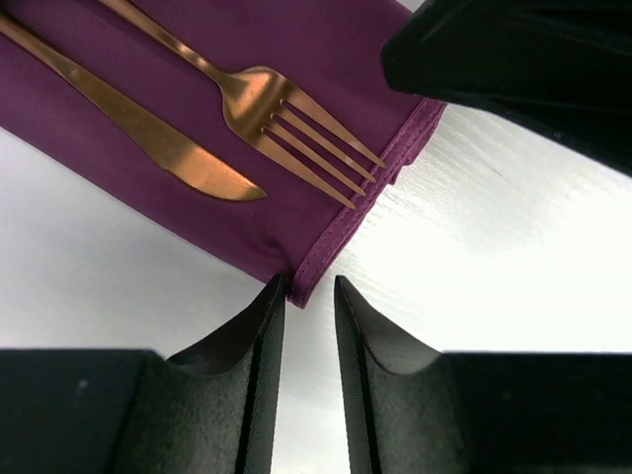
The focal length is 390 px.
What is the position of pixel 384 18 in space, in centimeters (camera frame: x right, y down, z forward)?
(2.4, -7.8, 13.6)

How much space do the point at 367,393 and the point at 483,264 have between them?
0.403ft

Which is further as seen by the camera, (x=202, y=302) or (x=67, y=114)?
(x=202, y=302)

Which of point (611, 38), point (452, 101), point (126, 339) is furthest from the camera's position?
point (126, 339)

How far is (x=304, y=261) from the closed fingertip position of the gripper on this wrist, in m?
0.010

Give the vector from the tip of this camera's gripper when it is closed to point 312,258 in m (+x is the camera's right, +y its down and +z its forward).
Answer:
(0.002, -0.011, 0.002)

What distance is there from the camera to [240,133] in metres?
0.140

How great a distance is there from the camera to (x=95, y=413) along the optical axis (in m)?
0.031

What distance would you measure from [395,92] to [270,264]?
0.080 metres

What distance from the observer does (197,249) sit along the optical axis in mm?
153

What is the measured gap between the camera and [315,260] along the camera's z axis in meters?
0.152

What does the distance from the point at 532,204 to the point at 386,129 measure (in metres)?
0.076

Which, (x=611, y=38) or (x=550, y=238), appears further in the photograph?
(x=550, y=238)

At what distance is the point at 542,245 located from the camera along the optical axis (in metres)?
0.172

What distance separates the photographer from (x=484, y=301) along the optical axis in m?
0.174

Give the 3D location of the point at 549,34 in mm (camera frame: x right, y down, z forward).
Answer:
(40, -35, 66)

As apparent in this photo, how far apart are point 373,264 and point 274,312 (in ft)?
0.219

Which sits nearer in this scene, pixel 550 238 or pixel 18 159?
pixel 18 159

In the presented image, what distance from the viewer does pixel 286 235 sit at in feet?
0.492

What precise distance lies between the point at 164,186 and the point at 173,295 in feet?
0.146

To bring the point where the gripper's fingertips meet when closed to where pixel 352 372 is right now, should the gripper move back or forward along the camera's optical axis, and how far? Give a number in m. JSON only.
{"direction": "back", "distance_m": 0.056}

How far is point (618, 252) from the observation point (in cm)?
17.8

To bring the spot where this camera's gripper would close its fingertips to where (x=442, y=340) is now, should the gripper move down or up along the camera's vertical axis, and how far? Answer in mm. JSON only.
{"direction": "down", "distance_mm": 28}

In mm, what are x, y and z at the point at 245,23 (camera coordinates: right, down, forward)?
(-25, -74, 132)

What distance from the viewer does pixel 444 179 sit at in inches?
6.29

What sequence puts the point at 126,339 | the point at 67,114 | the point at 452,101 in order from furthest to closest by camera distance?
1. the point at 126,339
2. the point at 67,114
3. the point at 452,101

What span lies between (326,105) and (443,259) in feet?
0.267
